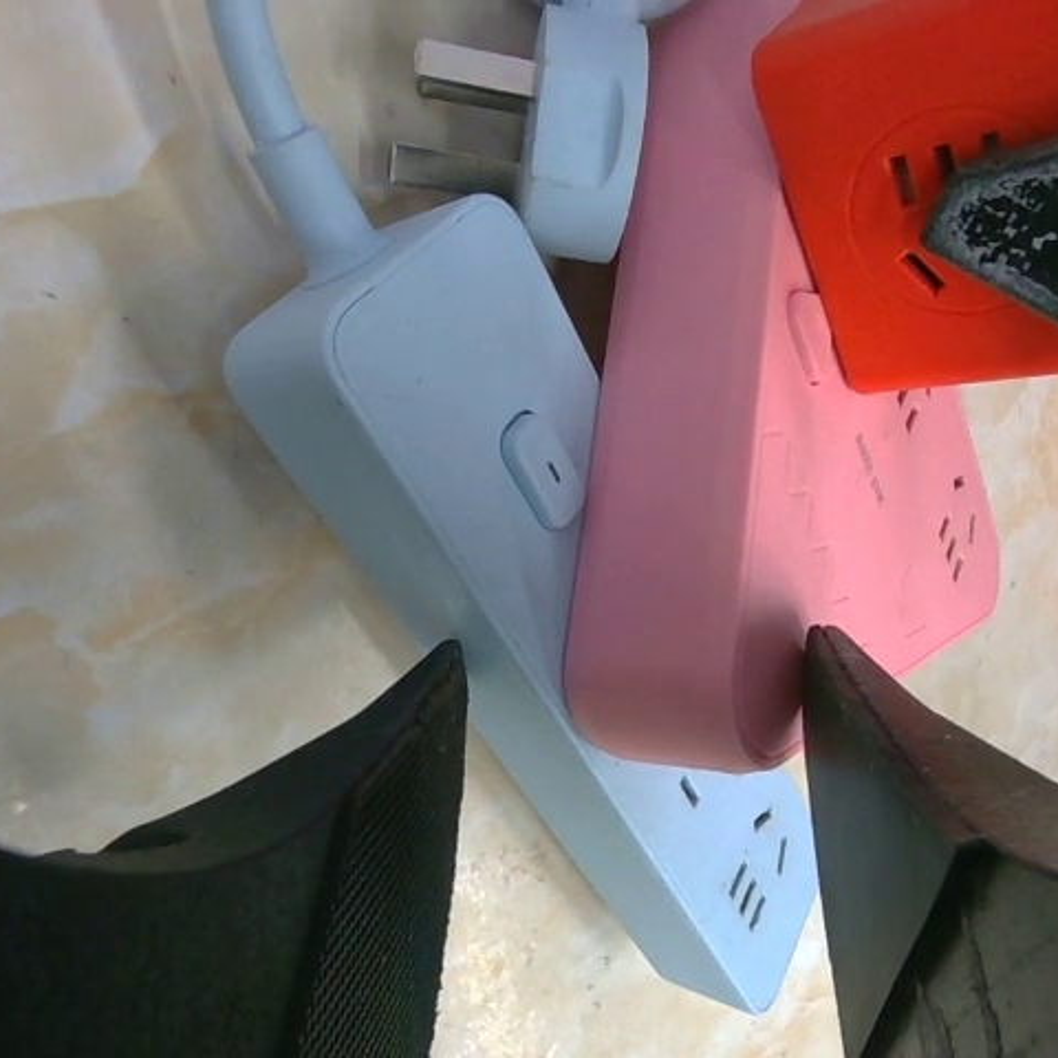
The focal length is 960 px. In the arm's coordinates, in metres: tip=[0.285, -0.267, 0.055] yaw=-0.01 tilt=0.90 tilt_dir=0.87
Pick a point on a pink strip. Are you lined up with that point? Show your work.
Pink strip: pixel (772, 508)
Spot straight below the gripper: (641, 653)
Offset right in the image ≈ 0.010 m
Offset up in the image ≈ 0.024 m
Image right, in the arm's axes = (cos(yaw), sin(yaw)) = (cos(-0.01), sin(-0.01)) = (1.000, -0.010)
Image up, in the arm's axes = (-sin(yaw), cos(yaw)) = (0.010, 1.000)
Move = offset right × image right + offset up × image up = 0.010 × (1.000, -0.010) + 0.024 × (0.010, 1.000) = (0.010, 0.024) m
Target = tip + move = (0.285, -0.267) + (0.010, 0.024) = (0.295, -0.243) m
Distance to move = √(0.010² + 0.024²) = 0.026 m
Lined up (within 0.02 m)? 0.026 ≥ 0.02, so no
